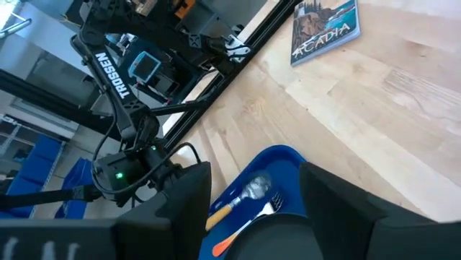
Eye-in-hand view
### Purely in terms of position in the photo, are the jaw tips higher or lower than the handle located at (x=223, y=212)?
The jaw tips are higher in the photo.

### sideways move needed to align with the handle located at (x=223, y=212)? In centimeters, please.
Laterally, the handle located at (x=223, y=212) lies away from the gripper tips by 2.6 cm left.

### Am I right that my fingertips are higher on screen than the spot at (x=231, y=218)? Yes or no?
Yes.

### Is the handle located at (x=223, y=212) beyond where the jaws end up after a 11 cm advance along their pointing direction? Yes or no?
yes

